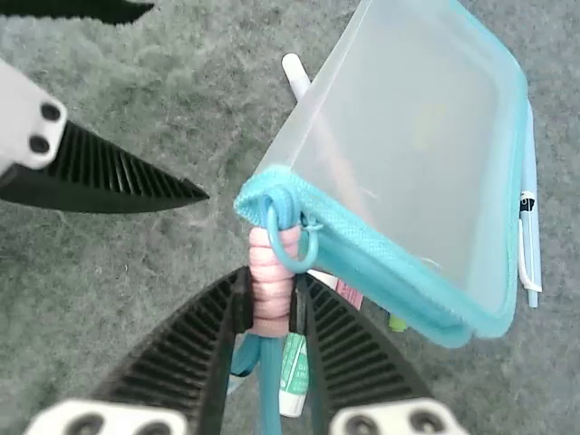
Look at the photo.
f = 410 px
Which one is closer to the lens, the pink ridged pen at (273, 273) or the green-and-white tube at (292, 370), in this image?
The pink ridged pen.

Which one is closer to the lens, point (63, 75) or point (540, 123), in this image?
Point (63, 75).

Which one is closer to the lens, point (105, 227) or point (561, 91), in this image?
Point (105, 227).

Please report the distance between the lens and point (417, 353).
About 10.1 inches.

How far from the camera would you say point (295, 23) is?
About 10.5 inches.

From where this photo was taken, how far away is point (266, 46)?
About 10.2 inches.

What's the as-the-crow-flies distance from the green-and-white tube at (292, 370) to the pink ridged pen at (273, 273)?
About 4.8 inches.

